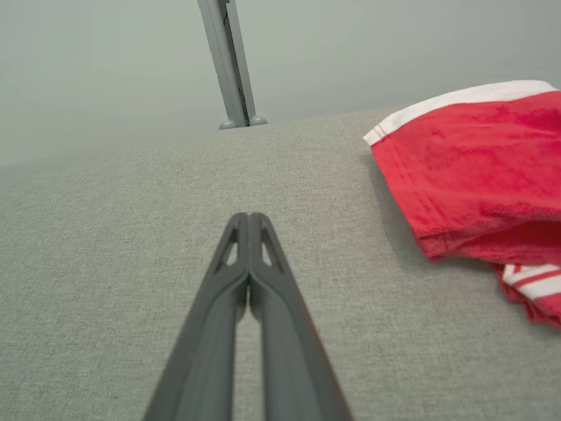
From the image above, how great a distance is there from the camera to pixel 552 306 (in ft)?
0.563

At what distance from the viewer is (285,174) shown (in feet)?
1.032

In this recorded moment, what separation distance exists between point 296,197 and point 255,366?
5.69 inches

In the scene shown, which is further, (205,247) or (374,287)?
(205,247)

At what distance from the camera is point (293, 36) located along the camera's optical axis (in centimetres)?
60.7

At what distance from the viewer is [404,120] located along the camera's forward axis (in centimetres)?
28.2

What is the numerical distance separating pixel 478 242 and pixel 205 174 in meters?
0.245

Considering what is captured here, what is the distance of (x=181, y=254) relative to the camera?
0.250 meters

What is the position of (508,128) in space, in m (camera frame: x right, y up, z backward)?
(0.161, 0.058, -0.241)

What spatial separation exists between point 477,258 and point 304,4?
53.7cm

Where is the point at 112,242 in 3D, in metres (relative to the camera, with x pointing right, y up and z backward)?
(-0.144, -0.028, -0.272)

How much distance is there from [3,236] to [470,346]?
39.6 centimetres

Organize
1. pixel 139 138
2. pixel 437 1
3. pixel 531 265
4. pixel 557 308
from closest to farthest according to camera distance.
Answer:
pixel 557 308, pixel 531 265, pixel 437 1, pixel 139 138

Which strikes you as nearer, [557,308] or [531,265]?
[557,308]

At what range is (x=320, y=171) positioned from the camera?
31.3 centimetres

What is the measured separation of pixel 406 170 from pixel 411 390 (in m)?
0.143

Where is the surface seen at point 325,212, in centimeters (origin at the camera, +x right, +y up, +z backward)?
(3.6, -0.1, -26.6)

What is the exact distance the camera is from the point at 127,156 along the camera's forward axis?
0.410 m

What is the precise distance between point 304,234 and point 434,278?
90mm

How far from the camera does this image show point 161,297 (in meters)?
0.223

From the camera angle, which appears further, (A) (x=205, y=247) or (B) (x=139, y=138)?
(B) (x=139, y=138)

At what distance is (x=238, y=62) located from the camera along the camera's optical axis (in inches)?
25.28

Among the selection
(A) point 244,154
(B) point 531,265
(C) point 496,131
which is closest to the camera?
(B) point 531,265
